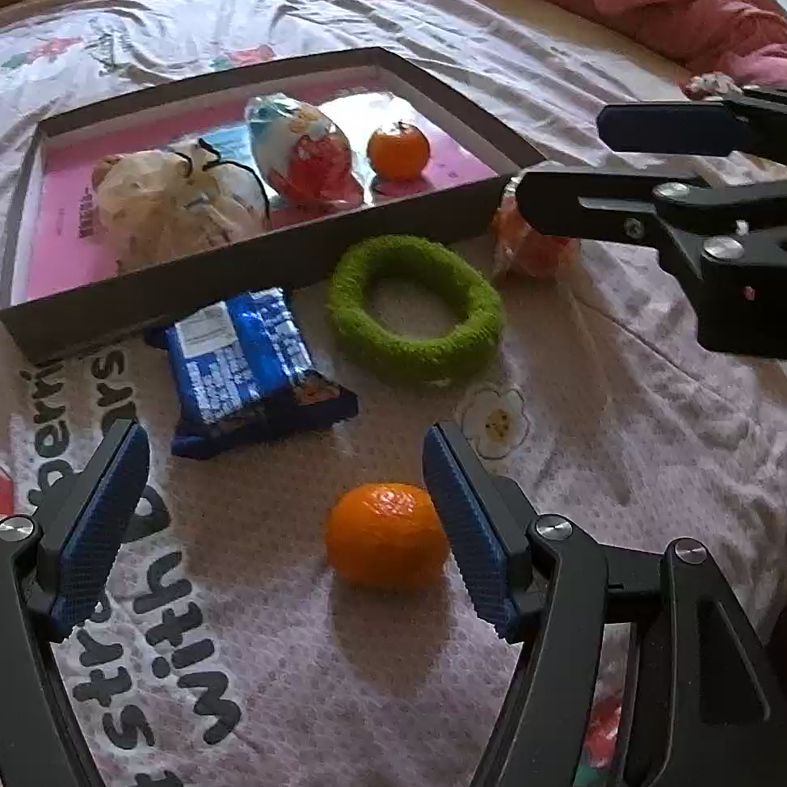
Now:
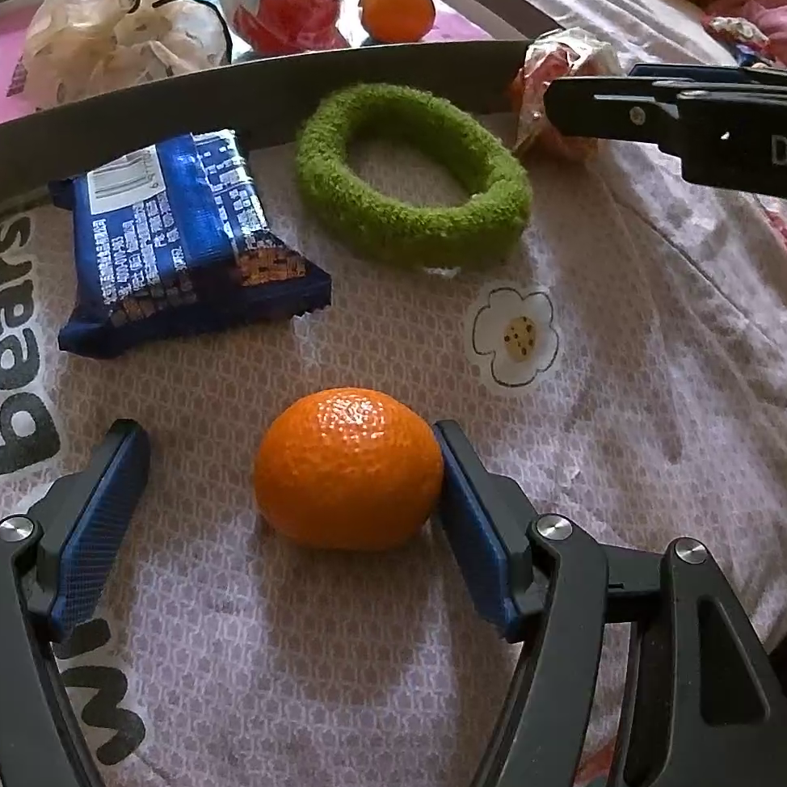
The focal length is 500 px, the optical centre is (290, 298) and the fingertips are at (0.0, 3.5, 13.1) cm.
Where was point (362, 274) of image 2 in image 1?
[380, 390]
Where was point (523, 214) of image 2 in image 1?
[495, 336]
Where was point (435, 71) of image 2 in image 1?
[430, 213]
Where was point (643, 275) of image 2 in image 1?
[599, 364]
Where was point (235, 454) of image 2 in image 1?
[298, 520]
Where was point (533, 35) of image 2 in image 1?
[514, 158]
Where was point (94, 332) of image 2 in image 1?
[195, 443]
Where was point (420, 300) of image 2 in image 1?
[422, 404]
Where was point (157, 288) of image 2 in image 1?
[240, 412]
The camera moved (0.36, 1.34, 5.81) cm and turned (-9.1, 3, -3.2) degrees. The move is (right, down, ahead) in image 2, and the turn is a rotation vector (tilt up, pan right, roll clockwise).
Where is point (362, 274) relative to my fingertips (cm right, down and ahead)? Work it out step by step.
Same point in image 1: (380, 390)
Lens distortion: too large to triangulate
Depth by eye ≈ 14.0 cm
Right of the camera = (x − centre x) × depth ÷ focal length = (362 − 290) × 14.0 ÷ 500 = 2.0 cm
Down from the camera = (y − centre y) × depth ÷ focal length = (274 − 298) × 14.0 ÷ 500 = -0.7 cm
Offset = (right, down, depth) − fingertips = (2.0, -0.7, 14.0) − (0.0, 3.5, 13.1) = (2.0, -4.2, 0.9) cm
If I closed now, would that point be between the fingertips? no
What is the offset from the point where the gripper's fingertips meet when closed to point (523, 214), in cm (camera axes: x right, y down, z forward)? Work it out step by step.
Same point in image 1: (495, 336)
Lens distortion: too large to triangulate
Depth by eye ≈ 13.3 cm
Right of the camera ≈ 6.8 cm
Down from the camera ≈ -2.4 cm
Offset = (right, down, depth) − fingertips = (6.8, -2.4, 13.3) − (0.0, 3.5, 13.1) = (6.8, -5.9, 0.2) cm
If I closed now, would that point be between the fingertips? no
